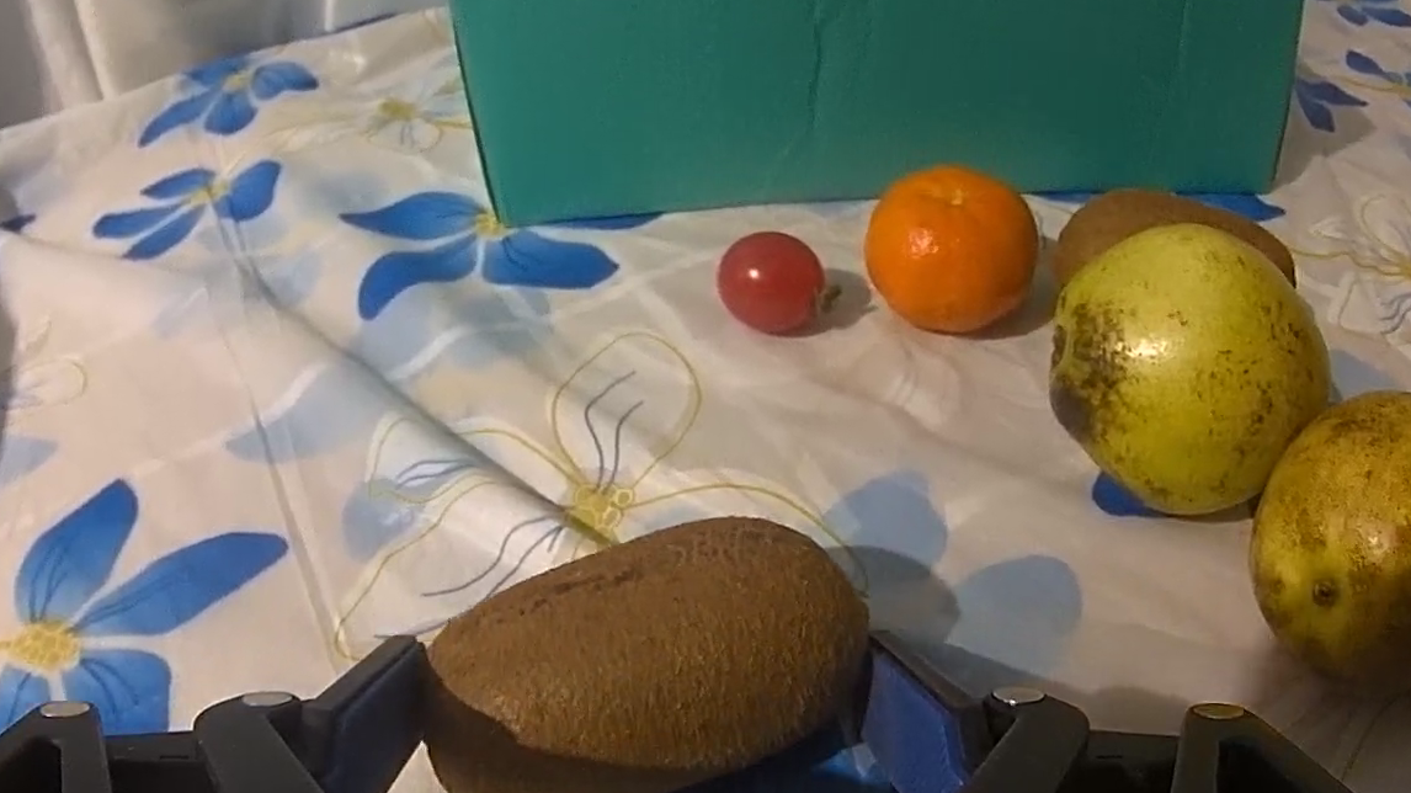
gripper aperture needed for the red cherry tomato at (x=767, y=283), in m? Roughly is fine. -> 0.03 metres.
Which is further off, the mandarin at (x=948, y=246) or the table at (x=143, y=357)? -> The table.
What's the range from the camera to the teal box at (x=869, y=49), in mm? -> 249 millimetres.
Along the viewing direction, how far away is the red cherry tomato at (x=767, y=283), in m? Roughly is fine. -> 0.23 metres.
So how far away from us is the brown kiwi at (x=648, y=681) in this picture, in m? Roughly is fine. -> 0.12 metres.
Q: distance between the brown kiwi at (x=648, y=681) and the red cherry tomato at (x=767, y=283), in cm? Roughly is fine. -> 13 centimetres.
